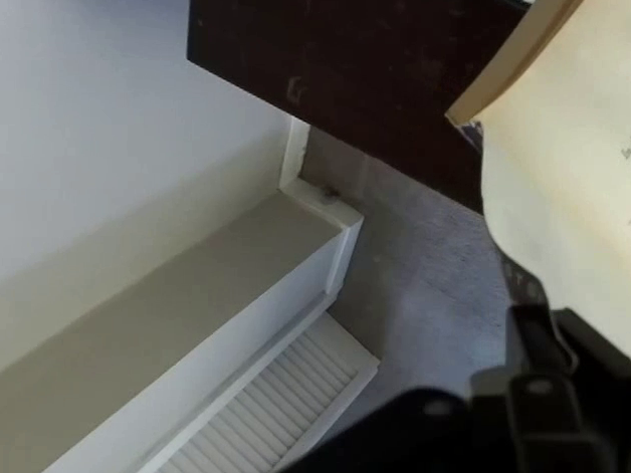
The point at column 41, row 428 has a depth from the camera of 1.41m.
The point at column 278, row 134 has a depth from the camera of 1.82m.
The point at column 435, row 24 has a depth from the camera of 0.74m.
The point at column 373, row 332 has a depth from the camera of 2.33m.
